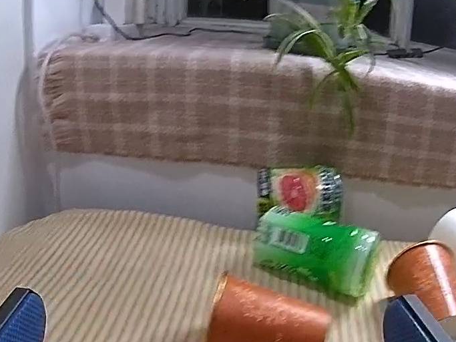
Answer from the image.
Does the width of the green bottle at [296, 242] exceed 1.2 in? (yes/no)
yes
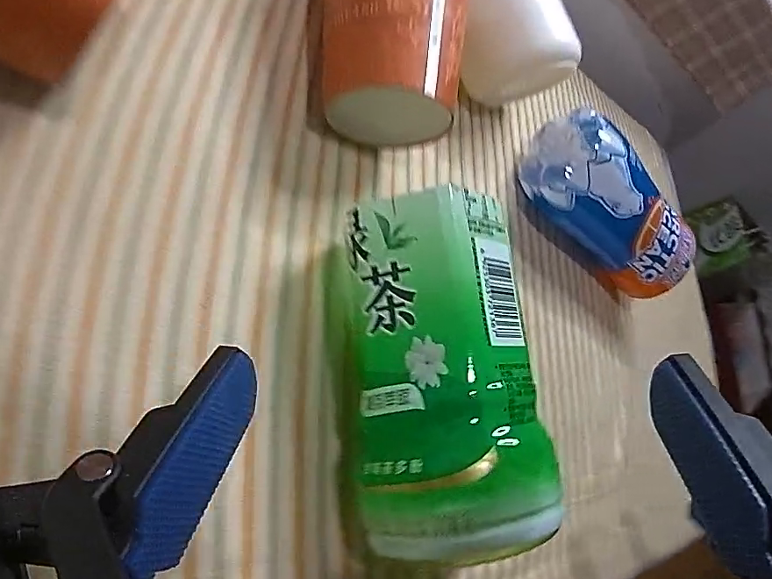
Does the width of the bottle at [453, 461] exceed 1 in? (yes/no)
yes
